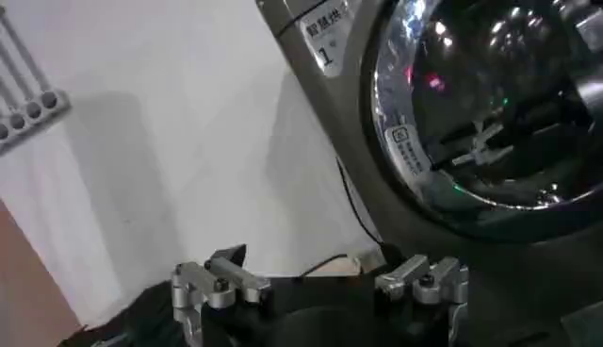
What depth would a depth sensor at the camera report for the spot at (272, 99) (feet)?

4.7 feet

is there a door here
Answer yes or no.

Yes

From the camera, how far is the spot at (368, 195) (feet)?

2.1 feet

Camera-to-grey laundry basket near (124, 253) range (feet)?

I can't see the grey laundry basket here.

